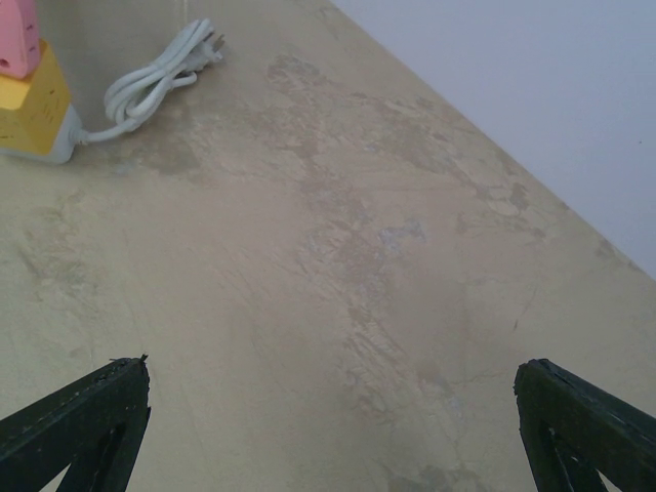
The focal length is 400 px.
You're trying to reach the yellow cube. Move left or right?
left
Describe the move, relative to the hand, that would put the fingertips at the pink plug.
left: 0.179 m, up: 0.083 m and forward: 0.183 m
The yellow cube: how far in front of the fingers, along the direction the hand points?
0.202 m
